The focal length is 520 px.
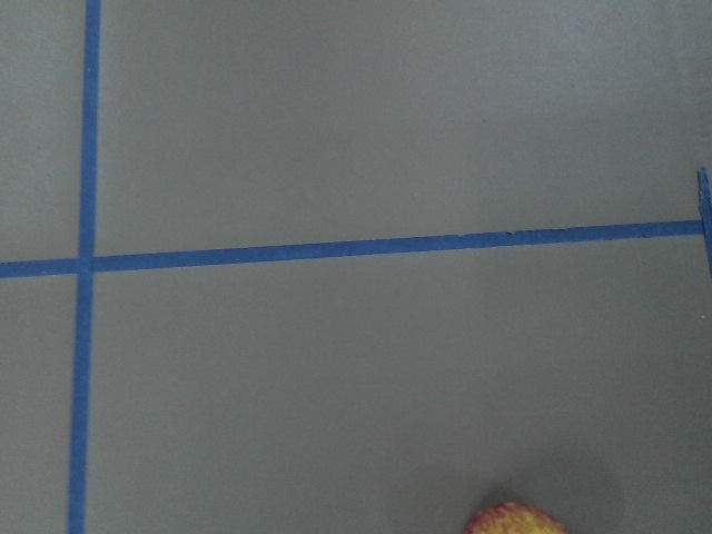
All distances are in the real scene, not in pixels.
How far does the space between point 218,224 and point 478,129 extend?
18.2 cm

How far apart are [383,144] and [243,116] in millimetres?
94

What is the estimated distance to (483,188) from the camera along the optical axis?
339 millimetres

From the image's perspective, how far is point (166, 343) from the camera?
31.4 cm

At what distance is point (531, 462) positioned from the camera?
1.031 ft

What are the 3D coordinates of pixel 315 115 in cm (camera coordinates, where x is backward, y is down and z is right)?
(-34.2, -10.3, -2.7)

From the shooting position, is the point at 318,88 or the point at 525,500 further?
the point at 318,88

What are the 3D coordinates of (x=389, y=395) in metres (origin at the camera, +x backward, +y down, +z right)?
(-0.316, 0.077, 0.020)

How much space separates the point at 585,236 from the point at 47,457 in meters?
0.356

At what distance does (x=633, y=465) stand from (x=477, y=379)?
0.355 ft

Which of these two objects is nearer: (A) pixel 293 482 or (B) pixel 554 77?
(A) pixel 293 482

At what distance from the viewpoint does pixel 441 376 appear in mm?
320

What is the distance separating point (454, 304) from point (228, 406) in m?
0.152

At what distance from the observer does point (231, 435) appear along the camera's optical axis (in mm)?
307

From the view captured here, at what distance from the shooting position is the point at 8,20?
34.4 cm

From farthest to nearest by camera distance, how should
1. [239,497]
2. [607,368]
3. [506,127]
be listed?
[506,127]
[607,368]
[239,497]

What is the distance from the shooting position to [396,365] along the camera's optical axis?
0.319 metres

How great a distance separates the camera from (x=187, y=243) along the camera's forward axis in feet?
1.066

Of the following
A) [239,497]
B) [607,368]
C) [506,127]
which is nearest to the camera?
[239,497]

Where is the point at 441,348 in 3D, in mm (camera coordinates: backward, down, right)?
(-322, 49, 53)

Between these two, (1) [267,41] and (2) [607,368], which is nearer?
(2) [607,368]

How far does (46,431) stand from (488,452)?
263 millimetres

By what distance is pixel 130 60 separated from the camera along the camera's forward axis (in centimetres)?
34.3
